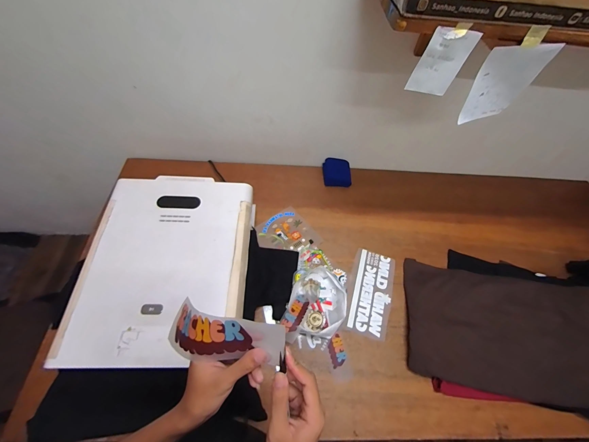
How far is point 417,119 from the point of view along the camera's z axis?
38.37 inches

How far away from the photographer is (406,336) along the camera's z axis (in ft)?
2.585

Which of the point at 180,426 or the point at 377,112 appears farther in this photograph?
the point at 377,112

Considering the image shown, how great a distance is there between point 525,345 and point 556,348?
0.062 m

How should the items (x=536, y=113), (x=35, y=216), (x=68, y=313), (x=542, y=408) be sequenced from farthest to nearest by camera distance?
(x=35, y=216), (x=536, y=113), (x=542, y=408), (x=68, y=313)

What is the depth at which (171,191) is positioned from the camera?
78.6 centimetres

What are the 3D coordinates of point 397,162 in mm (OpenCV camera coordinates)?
(432, -245, 1108)

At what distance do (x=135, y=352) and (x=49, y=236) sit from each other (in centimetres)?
164.1

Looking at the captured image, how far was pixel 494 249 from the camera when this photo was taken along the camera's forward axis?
99.0 cm

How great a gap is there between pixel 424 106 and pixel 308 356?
0.916 m

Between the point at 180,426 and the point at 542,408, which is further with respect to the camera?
the point at 542,408

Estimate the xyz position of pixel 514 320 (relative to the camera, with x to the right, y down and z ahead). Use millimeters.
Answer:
(645, 292, 775)

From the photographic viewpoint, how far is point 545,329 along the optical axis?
0.732 m

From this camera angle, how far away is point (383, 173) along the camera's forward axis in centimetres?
112.3

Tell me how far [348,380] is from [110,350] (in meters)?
0.591

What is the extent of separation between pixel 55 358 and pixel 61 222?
4.691 ft

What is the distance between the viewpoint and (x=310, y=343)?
2.514 ft

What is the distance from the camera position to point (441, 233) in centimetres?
100.0

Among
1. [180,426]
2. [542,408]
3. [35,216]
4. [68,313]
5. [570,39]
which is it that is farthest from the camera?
[35,216]

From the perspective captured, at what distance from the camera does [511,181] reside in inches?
46.26

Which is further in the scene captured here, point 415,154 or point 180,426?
point 415,154

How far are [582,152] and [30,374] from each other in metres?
2.011

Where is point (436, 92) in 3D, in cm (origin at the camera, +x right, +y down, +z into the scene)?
(26.9, -24.4, 50.0)
